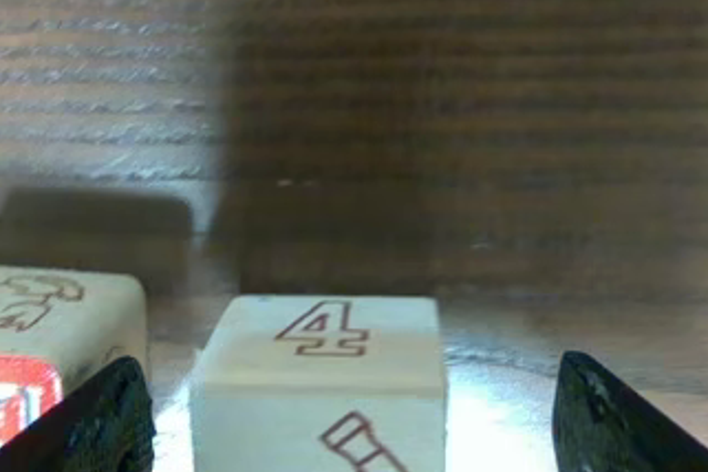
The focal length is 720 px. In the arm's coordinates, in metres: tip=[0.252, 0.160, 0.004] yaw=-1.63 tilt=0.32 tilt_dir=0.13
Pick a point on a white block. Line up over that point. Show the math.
White block: at (318, 371)
Spot straight below the gripper: (338, 420)
Offset right in the picture ~ -0.002 m
Offset up in the picture ~ 0.011 m
Picture right, in the arm's axes = (cos(yaw), sin(yaw)) = (cos(-1.63), sin(-1.63)) = (-0.059, -0.998)
Picture up, in the arm's axes = (-sin(yaw), cos(yaw)) = (0.998, -0.059)
Move = offset right * picture right + offset up * picture up = -0.002 * (-0.059, -0.998) + 0.011 * (0.998, -0.059) = (0.011, 0.001) m
Target = tip + move = (0.252, 0.160) + (0.011, 0.001) = (0.263, 0.161) m
Length of the move = sqrt(0.011**2 + 0.001**2) = 0.011 m
Lined up already (within 0.02 m)? 0.011 < 0.02, so yes
